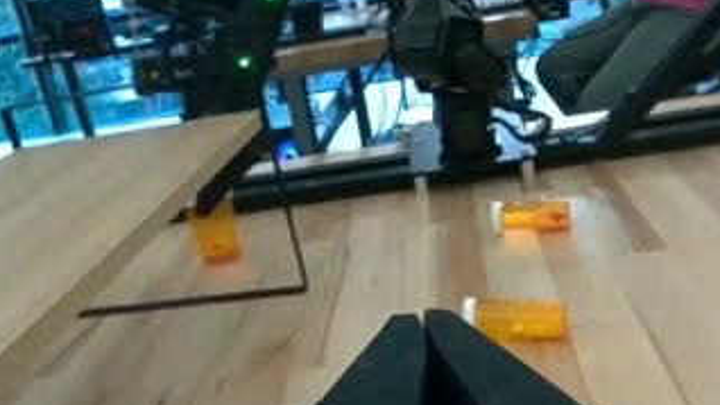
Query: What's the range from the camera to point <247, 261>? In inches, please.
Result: 25.9 in
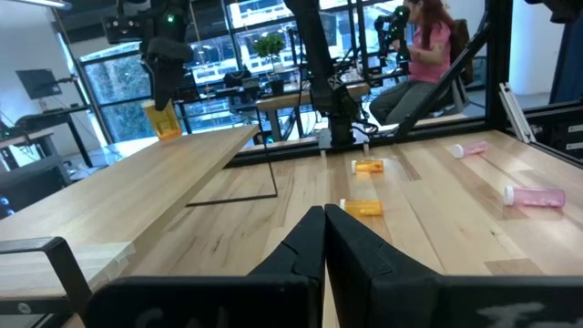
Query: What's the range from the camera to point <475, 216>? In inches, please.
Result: 15.9 in
